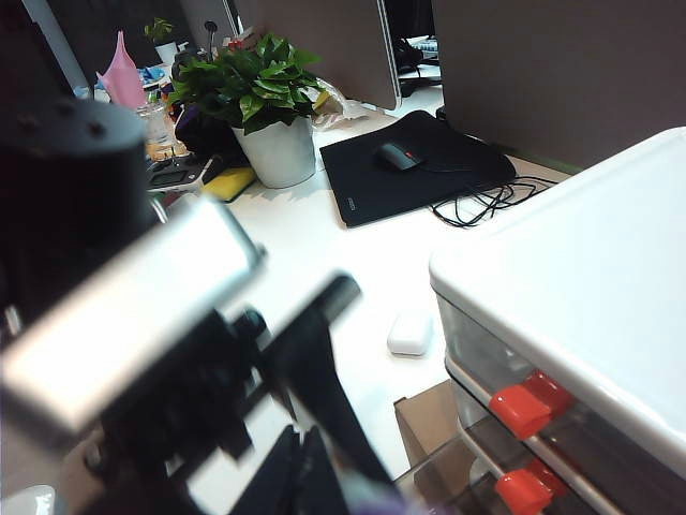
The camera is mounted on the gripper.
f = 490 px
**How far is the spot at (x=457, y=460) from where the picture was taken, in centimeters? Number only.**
26.6

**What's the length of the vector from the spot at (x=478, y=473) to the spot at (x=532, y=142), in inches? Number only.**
25.0

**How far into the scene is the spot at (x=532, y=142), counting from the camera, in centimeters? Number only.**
77.3

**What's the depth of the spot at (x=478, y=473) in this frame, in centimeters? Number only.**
25.5

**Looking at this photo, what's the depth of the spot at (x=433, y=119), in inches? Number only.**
39.3

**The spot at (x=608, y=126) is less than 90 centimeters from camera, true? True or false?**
True.

